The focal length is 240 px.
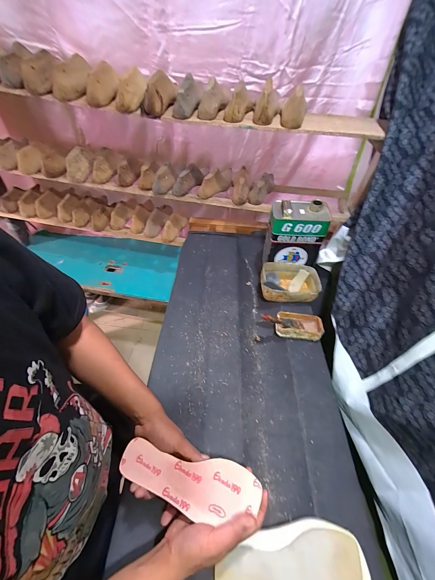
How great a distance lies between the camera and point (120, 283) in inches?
46.24

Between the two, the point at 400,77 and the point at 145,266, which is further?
the point at 145,266

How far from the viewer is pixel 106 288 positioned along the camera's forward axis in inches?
44.30

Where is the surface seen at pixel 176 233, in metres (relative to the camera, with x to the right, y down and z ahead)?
(-0.169, -0.237, 0.983)

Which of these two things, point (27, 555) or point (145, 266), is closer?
point (27, 555)

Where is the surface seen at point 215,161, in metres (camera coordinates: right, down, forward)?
(-0.013, -0.668, 1.226)

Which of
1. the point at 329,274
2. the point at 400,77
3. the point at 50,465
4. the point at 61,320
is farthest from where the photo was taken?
the point at 329,274

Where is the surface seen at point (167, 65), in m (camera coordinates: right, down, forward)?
(-0.206, -0.926, 0.977)

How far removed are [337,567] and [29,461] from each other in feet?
1.66

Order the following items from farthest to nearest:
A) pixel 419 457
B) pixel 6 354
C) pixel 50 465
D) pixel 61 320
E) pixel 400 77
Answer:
1. pixel 400 77
2. pixel 419 457
3. pixel 61 320
4. pixel 50 465
5. pixel 6 354

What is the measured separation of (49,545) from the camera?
0.24 metres

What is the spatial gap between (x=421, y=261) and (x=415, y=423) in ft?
1.19

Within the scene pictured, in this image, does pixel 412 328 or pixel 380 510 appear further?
pixel 380 510

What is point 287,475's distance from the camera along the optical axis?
0.50 meters

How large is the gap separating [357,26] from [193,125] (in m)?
0.75

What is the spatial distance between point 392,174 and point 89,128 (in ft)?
4.04

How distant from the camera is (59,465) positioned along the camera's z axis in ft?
0.85

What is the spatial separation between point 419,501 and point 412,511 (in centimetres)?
3.2

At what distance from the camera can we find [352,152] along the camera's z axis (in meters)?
1.13

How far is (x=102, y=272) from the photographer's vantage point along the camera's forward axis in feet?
4.01

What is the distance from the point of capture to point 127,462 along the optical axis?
401mm

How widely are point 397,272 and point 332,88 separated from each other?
98.0 centimetres

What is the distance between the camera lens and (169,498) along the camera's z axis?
36.8cm
